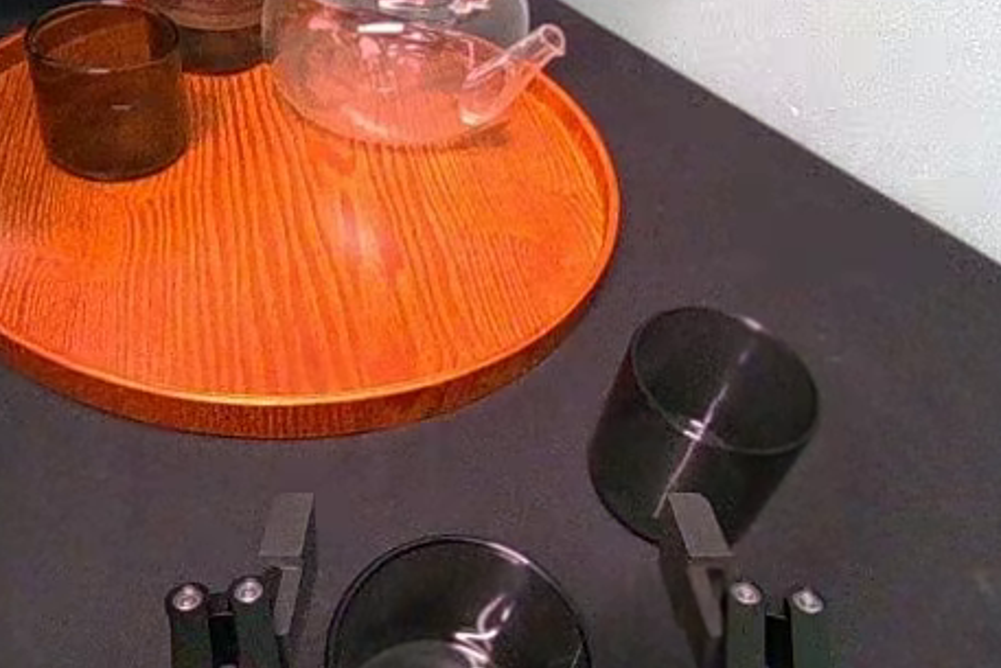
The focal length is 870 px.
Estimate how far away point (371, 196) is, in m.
0.419
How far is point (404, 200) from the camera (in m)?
0.420
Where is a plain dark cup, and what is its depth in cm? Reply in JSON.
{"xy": [710, 401], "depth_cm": 33.3}
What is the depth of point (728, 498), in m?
0.280
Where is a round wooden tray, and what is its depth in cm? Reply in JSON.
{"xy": [307, 281], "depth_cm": 36.8}
